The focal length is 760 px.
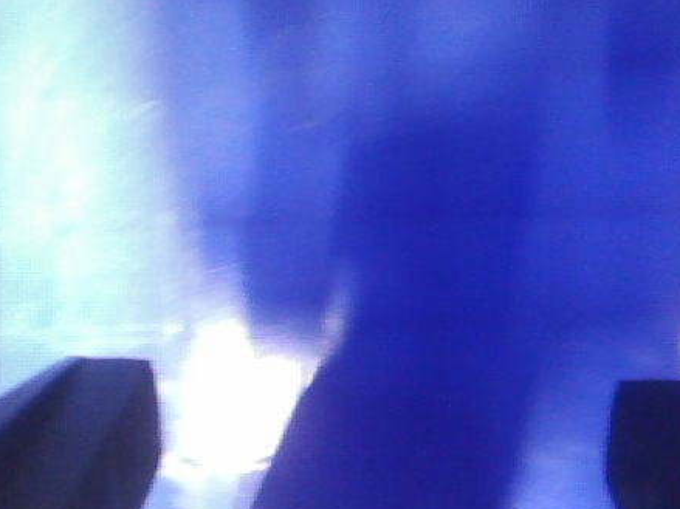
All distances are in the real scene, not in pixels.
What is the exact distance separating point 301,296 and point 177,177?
4.1 cm

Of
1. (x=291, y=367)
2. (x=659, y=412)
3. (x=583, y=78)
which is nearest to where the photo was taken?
(x=659, y=412)

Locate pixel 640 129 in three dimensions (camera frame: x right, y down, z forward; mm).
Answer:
(66, -27, 166)

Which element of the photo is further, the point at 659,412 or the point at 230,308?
the point at 230,308

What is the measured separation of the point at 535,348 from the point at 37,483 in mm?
113

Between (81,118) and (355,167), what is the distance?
0.065m

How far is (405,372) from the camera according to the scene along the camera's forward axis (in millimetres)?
190

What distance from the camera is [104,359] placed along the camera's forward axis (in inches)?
4.33

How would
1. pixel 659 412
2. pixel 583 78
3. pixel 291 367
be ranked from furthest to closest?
pixel 291 367 > pixel 583 78 > pixel 659 412

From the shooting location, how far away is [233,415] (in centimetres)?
20.3

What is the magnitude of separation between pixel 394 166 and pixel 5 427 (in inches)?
4.03

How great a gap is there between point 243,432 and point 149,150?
0.253 feet

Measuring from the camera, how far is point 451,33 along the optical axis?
0.167 m

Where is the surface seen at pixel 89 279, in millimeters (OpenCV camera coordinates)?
(-58, 6, 180)

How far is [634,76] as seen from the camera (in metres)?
0.164

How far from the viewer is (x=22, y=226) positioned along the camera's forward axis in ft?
0.594

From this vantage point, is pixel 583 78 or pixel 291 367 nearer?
pixel 583 78

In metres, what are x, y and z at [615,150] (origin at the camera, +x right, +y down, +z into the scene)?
(0.060, -0.023, 0.166)

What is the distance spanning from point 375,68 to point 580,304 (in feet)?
0.227

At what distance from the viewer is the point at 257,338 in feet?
0.583

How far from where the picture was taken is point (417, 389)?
0.192 meters

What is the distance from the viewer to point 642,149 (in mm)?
166
